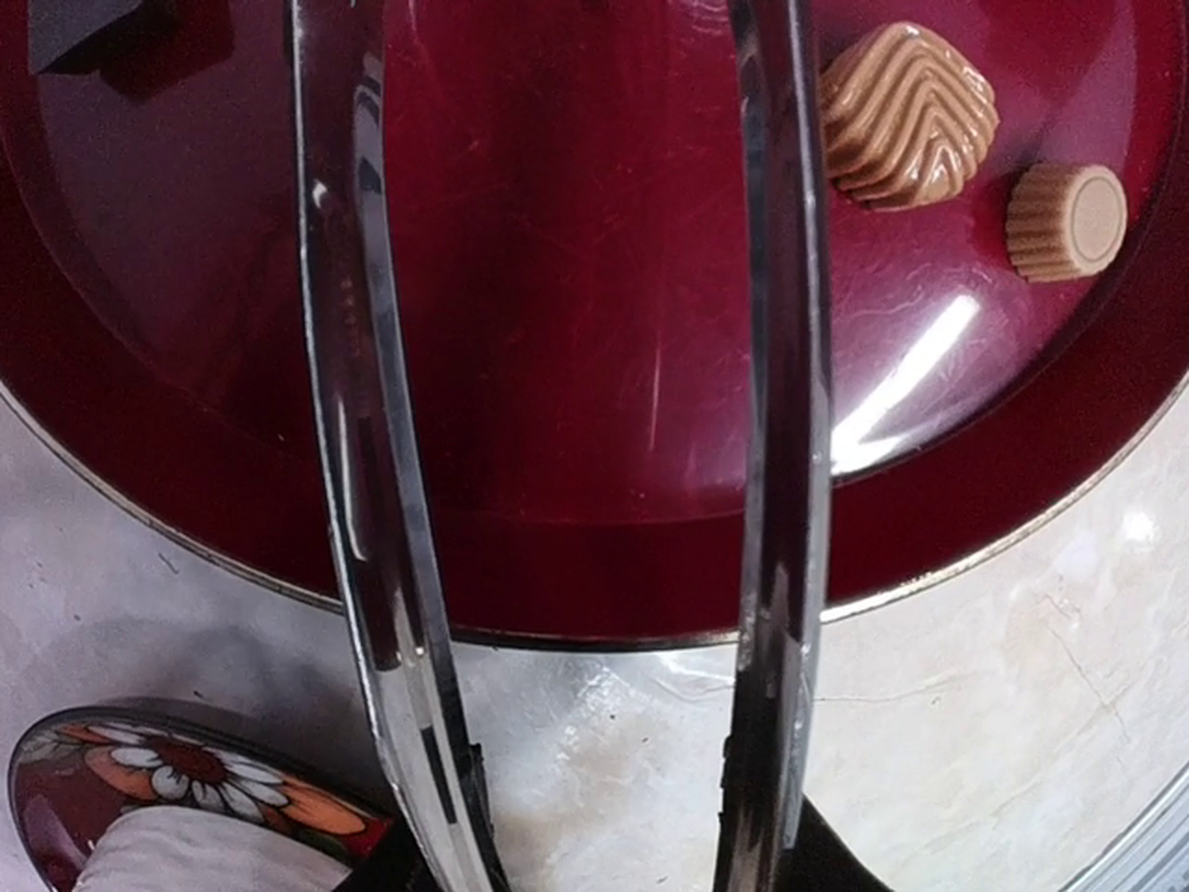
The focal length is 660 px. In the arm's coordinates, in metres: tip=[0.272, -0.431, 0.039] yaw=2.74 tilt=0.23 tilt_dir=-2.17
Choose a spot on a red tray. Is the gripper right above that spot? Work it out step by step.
Red tray: at (567, 181)
Where the gripper would land: (594, 675)
Gap right in the image ≈ -0.003 m
Gap up in the image ≈ 0.090 m
Image right, in the arm's axes = (cos(yaw), sin(yaw)) = (cos(2.74), sin(2.74)) = (-0.920, 0.391)
Image up, in the arm's axes = (-sin(yaw), cos(yaw)) = (-0.391, -0.920)
Move = gap right · image right + gap up · image up = -0.003 · (-0.920, 0.391) + 0.090 · (-0.391, -0.920) = (-0.032, -0.084) m
Goal = tip + move = (0.272, -0.431) + (-0.032, -0.084) = (0.240, -0.515) m
Distance to move = √((-0.032)² + (-0.084)²) = 0.090 m
Lined up (within 0.02 m)? 0.090 ≥ 0.02, so no
